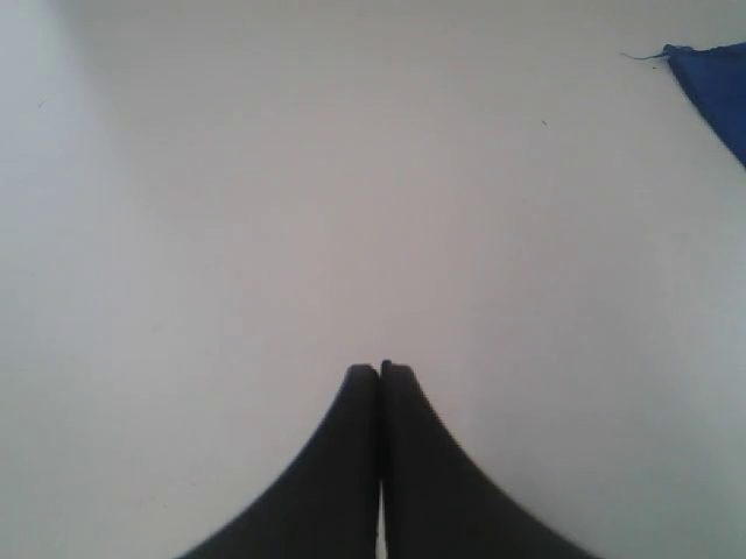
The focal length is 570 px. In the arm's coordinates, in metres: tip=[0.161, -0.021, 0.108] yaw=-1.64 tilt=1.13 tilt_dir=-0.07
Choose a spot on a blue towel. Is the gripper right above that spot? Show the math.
Blue towel: pixel (713, 87)
Spot straight below the gripper: below the image
Gap right in the image ≈ 0.231 m
Gap up in the image ≈ 0.294 m
Image right, in the arm's axes = (cos(yaw), sin(yaw)) = (cos(-1.64), sin(-1.64)) = (-0.069, -0.998)
Image up, in the arm's axes = (-sin(yaw), cos(yaw)) = (0.998, -0.069)
Move = gap right × image right + gap up × image up = 0.231 × (-0.069, -0.998) + 0.294 × (0.998, -0.069) = (0.277, -0.251) m
New position = tip + move = (0.161, -0.021) + (0.277, -0.251) = (0.438, -0.272) m
Distance to move = √(0.277² + (-0.251)²) = 0.374 m
Lined up (within 0.02 m)? 0.374 ≥ 0.02, so no
